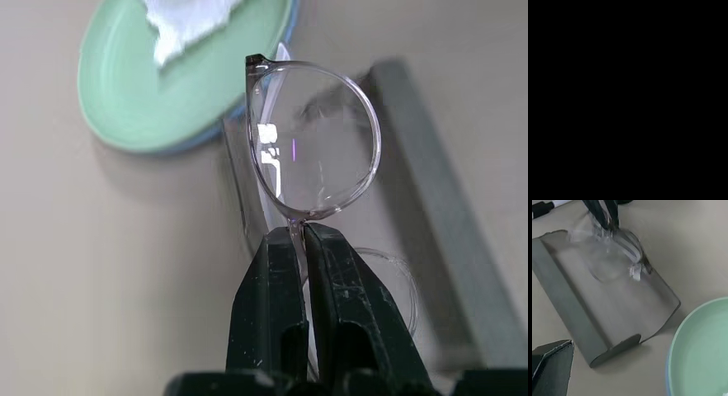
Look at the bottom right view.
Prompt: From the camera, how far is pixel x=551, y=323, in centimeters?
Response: 26.3 centimeters

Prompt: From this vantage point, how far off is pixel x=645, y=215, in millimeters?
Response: 377 millimeters

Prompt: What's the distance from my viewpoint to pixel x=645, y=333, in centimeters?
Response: 27.7 centimeters

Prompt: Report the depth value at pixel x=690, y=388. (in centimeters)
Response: 24.5 centimeters

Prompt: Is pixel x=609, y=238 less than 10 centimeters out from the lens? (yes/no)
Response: no

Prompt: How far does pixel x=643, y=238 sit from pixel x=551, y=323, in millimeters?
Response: 165 millimeters

